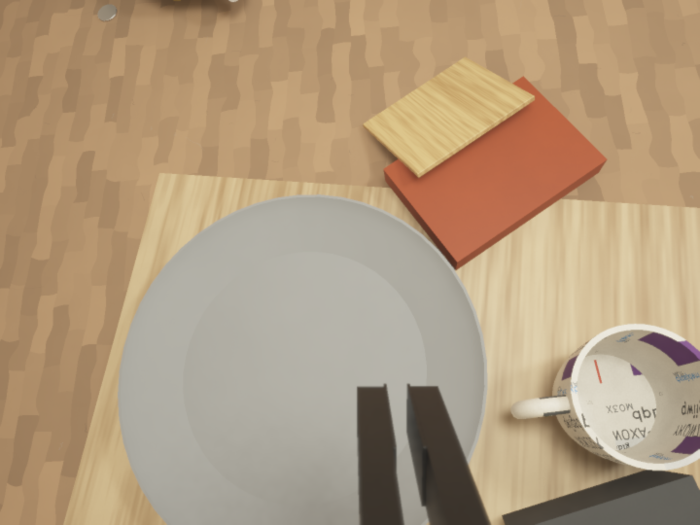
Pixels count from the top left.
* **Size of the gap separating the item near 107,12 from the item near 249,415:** 10.3 inches
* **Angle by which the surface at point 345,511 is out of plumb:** 66 degrees
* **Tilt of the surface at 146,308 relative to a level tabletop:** 38 degrees
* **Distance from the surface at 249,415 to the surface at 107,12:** 15.8 inches
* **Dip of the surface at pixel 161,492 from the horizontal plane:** 34 degrees
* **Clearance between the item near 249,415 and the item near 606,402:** 0.6 inches
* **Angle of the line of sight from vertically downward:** 20 degrees
